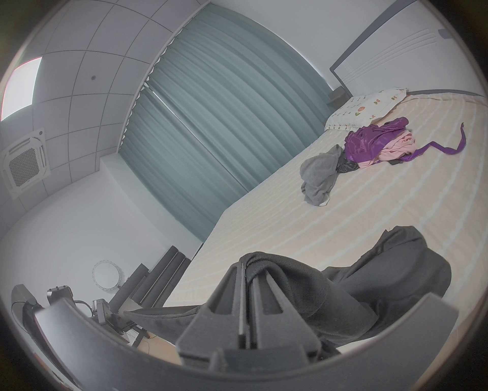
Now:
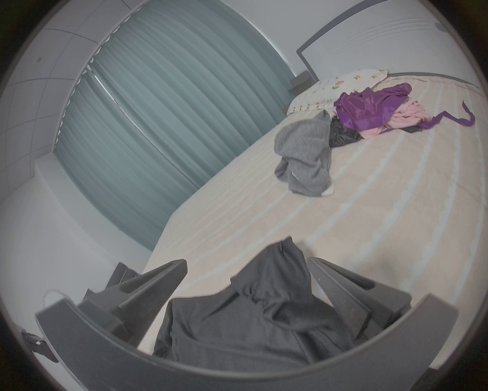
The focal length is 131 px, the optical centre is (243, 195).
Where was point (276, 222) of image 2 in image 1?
[294, 218]
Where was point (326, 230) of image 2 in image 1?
[315, 224]
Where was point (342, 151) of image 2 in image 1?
[344, 176]
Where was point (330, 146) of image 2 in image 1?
[337, 172]
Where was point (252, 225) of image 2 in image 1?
[282, 219]
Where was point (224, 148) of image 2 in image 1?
[270, 157]
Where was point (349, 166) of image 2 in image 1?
[341, 189]
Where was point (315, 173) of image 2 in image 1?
[315, 193]
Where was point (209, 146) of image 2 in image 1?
[257, 156]
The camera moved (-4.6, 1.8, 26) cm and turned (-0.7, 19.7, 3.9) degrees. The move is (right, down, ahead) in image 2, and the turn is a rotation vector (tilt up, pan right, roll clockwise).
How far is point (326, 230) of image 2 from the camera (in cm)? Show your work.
In image 1: (315, 224)
Lens distortion: too large to triangulate
Depth: about 19.7 cm
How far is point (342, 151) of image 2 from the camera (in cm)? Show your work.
In image 1: (344, 176)
Lens distortion: too large to triangulate
Depth: about 29.3 cm
